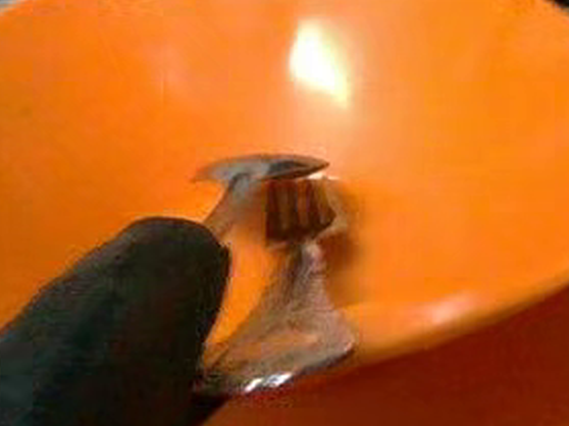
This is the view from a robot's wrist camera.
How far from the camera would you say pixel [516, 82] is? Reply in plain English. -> 22.4 cm from the camera.
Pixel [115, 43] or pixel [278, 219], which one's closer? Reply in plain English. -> Pixel [278, 219] is nearer the lens.
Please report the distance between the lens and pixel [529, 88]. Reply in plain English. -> I'd estimate 21.8 cm.
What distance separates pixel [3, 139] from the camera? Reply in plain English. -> Depth: 23.8 cm.
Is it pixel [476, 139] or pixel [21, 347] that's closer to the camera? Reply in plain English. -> Closer: pixel [21, 347]
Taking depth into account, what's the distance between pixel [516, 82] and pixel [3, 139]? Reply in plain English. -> It comes to 14.2 cm.
